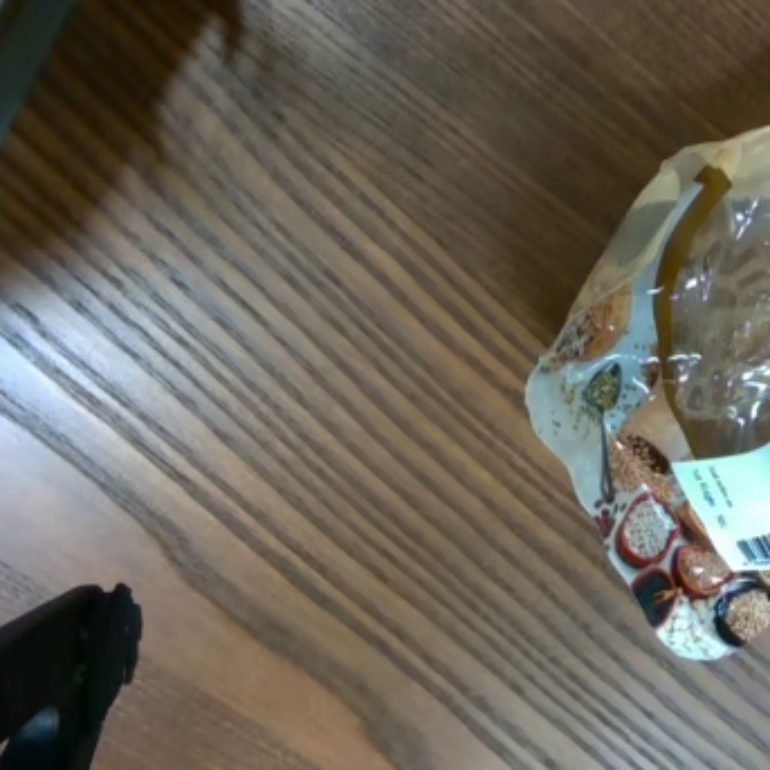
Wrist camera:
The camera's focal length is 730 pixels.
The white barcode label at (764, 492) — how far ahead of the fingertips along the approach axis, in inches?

Looks like 2.9 in.

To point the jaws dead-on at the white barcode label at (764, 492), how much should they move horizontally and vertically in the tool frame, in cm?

Move the gripper 6.7 cm to the right and 3.2 cm down.

